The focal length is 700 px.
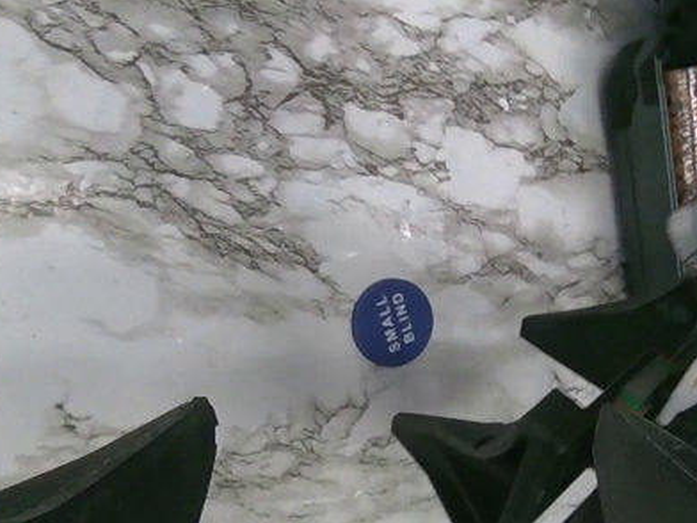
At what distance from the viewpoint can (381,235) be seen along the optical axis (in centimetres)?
37.2

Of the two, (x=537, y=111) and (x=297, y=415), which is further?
(x=537, y=111)

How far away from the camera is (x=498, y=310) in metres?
0.40

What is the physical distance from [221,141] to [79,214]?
7.0 cm

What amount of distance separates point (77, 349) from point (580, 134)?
306 mm

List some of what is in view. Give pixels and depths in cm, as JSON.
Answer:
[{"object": "disc", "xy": [393, 324], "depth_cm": 37.2}]

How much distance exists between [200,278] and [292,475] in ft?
0.36

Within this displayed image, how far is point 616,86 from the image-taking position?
1.355ft

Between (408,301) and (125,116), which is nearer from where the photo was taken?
(125,116)

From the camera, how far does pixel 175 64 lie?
12.99 inches

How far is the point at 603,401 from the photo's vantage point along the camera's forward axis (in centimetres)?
21.4

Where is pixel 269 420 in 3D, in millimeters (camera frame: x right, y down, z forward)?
(-39, 80, 348)

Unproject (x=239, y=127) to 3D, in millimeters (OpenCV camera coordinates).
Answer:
(-50, -62, 341)

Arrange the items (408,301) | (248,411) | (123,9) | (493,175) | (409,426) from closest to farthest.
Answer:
1. (409,426)
2. (123,9)
3. (248,411)
4. (408,301)
5. (493,175)

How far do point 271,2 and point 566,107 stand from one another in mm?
185

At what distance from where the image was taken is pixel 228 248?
13.39 inches

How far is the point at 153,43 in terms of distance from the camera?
0.33 metres

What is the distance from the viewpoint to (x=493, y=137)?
0.40 meters
